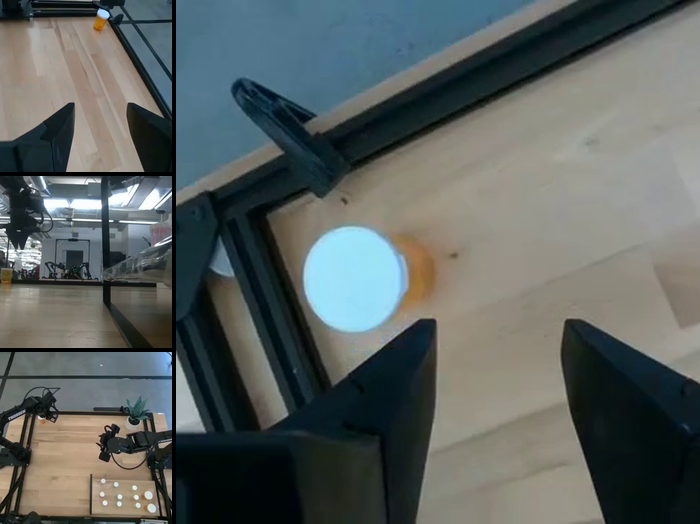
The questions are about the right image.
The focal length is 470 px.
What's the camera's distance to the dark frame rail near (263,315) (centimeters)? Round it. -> 27 cm
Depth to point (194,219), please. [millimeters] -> 275 mm
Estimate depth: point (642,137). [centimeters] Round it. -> 23 cm
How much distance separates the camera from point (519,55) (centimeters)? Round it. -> 24 cm
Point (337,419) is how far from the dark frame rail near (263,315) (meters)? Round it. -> 0.22 m
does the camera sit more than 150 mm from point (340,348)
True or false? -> True
